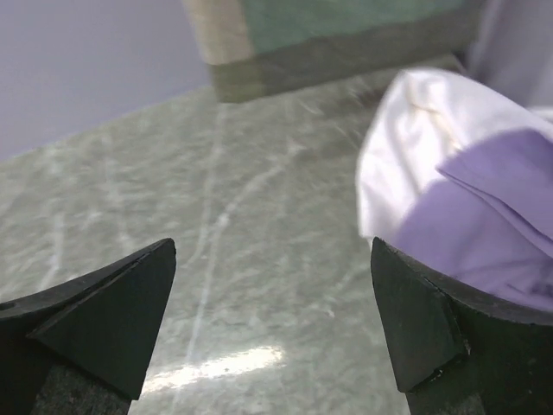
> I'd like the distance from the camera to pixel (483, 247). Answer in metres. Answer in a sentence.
Pixel (483, 247) sits 0.25 metres from the camera.
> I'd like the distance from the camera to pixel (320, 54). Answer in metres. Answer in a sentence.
Pixel (320, 54) sits 0.32 metres from the camera.
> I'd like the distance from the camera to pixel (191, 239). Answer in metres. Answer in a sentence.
Pixel (191, 239) sits 0.45 metres from the camera.
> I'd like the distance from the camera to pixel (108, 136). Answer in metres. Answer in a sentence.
Pixel (108, 136) sits 0.59 metres from the camera.
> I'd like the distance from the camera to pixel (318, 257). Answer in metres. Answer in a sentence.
Pixel (318, 257) sits 0.40 metres from the camera.
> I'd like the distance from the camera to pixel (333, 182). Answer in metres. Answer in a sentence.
Pixel (333, 182) sits 0.44 metres from the camera.
